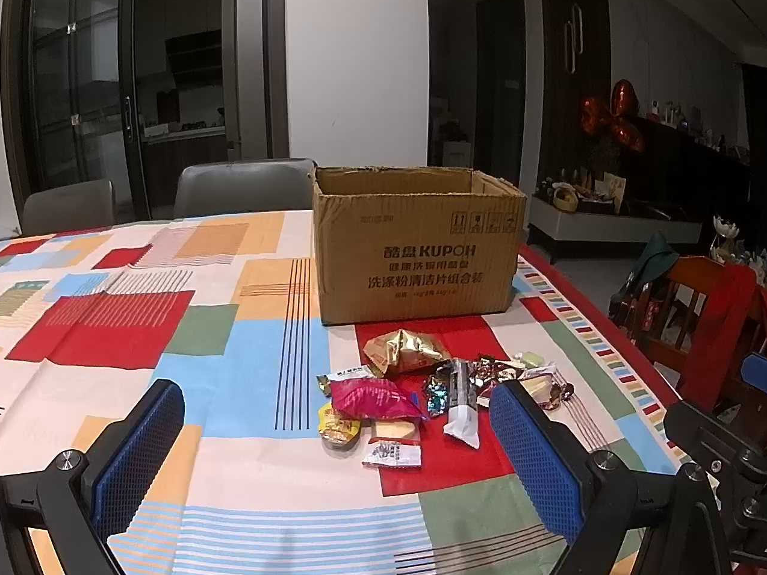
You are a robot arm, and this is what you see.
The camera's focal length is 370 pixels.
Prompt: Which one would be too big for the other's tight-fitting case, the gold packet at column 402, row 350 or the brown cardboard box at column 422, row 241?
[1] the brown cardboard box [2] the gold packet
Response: 1

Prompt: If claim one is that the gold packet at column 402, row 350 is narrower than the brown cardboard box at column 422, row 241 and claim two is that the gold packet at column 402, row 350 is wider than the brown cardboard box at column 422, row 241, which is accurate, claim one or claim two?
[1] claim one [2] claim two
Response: 1

